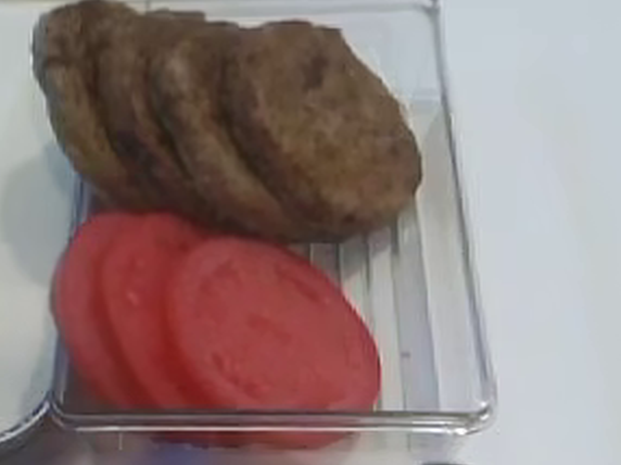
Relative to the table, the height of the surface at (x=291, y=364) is 26 mm.
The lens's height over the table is 329 mm.
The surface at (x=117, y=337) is 53 mm above the table.
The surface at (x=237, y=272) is 35 mm above the table.
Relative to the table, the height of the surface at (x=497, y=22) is 0 mm.
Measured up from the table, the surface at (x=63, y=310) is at 58 mm.
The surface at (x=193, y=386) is 43 mm above the table.
